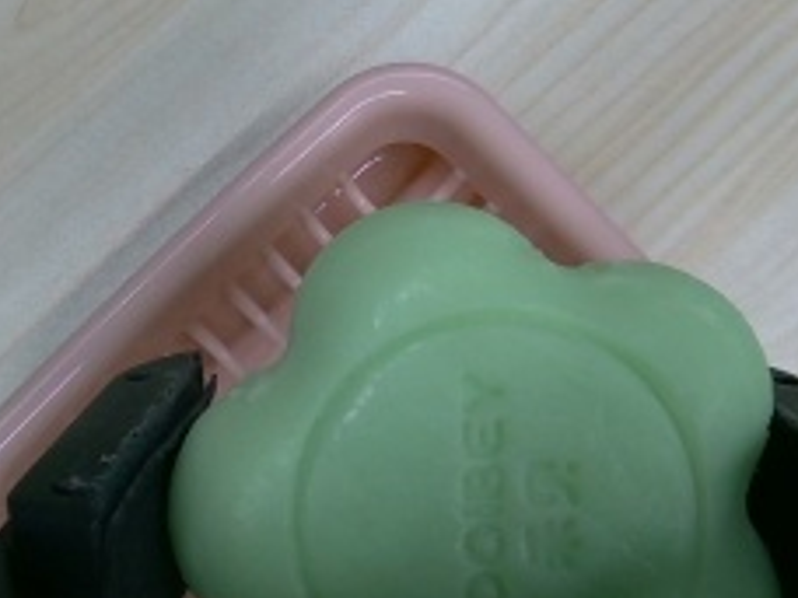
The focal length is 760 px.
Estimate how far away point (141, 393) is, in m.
0.086
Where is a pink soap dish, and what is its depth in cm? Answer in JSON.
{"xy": [407, 138], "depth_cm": 14.0}
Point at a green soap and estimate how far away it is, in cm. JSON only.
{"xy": [460, 522], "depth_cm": 7.3}
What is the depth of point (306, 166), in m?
0.133
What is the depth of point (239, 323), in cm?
14.3
